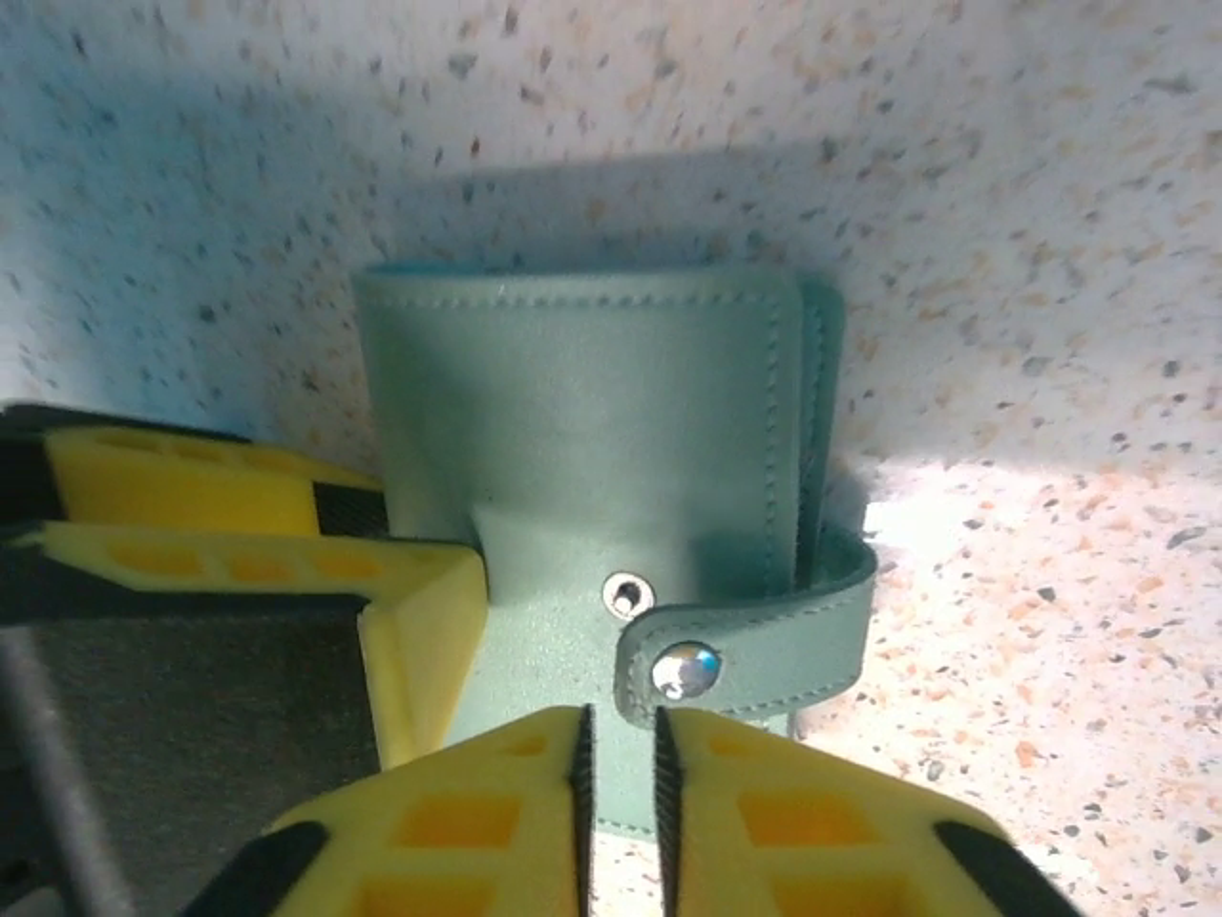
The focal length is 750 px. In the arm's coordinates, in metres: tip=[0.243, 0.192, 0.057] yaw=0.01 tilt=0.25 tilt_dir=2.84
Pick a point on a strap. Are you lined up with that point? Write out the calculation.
Strap: pixel (770, 640)
Spot straight below the gripper: (654, 656)
Offset right in the image: about 0.017 m
Offset up in the image: about 0.001 m
Image right, in the arm's axes = (cos(yaw), sin(yaw)) = (cos(0.01), sin(0.01)) = (1.000, 0.010)
Image up, in the arm's axes = (-sin(yaw), cos(yaw)) = (-0.010, 1.000)
Move = offset right * image right + offset up * image up = 0.017 * (1.000, 0.010) + 0.001 * (-0.010, 1.000) = (0.017, 0.001) m
Target = tip + move = (0.243, 0.192) + (0.017, 0.001) = (0.260, 0.193) m
Length of the move = sqrt(0.017^2 + 0.001^2) = 0.017 m
Lined up (within 0.02 m)? 0.017 < 0.02, so yes
